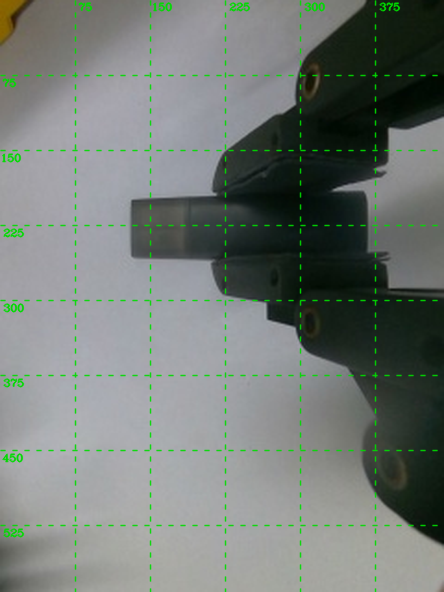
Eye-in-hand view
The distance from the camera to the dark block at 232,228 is 90 millimetres.
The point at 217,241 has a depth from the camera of 94 millimetres.
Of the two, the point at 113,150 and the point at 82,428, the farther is the point at 82,428.
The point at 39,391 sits 262 millimetres from the camera.
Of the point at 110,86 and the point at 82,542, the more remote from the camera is the point at 82,542.
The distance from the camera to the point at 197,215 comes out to 96 millimetres.
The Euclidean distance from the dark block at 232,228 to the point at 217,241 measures 5 millimetres.
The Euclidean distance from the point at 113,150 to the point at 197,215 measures 135 millimetres.
